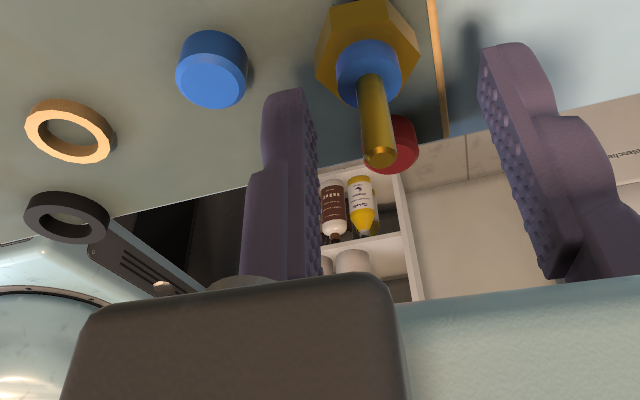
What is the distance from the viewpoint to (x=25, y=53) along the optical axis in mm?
137

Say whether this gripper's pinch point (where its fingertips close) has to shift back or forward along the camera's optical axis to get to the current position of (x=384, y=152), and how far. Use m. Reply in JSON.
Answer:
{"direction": "back", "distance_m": 0.017}

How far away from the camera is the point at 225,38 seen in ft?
0.433

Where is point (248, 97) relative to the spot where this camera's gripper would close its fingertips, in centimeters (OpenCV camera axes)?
(-2.4, -1.2, 3.9)

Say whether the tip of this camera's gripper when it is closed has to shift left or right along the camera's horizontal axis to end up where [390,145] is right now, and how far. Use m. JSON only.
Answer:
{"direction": "right", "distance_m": 0.019}

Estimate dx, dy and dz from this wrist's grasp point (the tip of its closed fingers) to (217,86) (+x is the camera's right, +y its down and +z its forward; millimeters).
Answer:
(-30, -10, 17)

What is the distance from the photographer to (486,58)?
0.328ft

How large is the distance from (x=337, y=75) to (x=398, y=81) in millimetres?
17

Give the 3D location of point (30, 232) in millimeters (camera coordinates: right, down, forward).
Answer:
(-154, 17, 224)

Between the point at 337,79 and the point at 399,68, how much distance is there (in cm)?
1.7

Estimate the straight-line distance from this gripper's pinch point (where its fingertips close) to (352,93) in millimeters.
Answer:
13

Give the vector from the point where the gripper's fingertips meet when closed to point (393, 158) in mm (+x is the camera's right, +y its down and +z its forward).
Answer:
(20, 16, -16)

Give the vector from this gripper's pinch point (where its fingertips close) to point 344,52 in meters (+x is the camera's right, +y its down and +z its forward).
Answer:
(0.009, -0.015, 0.000)

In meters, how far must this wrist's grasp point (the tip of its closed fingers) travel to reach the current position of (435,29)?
0.054

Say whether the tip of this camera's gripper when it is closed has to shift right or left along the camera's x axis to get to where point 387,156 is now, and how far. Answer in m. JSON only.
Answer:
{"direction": "right", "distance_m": 0.018}

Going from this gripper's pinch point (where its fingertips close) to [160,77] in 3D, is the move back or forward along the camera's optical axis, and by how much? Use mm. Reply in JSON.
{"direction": "forward", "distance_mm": 30}

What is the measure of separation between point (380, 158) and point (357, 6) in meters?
0.047

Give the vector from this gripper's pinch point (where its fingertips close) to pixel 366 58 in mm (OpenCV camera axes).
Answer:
(14, -12, -6)

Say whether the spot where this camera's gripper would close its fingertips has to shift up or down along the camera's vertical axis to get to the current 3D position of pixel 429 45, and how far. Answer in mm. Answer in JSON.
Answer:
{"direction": "up", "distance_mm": 26}

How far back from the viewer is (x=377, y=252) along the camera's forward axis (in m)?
1.335
